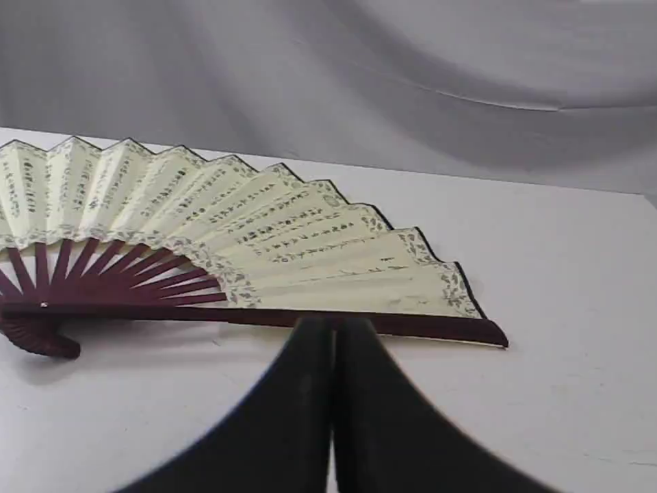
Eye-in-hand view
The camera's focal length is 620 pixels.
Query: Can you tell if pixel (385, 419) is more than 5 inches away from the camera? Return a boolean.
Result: False
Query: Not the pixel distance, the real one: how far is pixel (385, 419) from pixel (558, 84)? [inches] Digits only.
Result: 52
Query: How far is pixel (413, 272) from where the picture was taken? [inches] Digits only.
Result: 20
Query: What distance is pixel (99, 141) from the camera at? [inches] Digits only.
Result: 26
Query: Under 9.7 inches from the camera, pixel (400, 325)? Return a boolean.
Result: False
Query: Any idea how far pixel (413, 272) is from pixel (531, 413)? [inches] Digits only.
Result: 6
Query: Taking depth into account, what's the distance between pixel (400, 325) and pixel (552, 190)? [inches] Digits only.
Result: 13
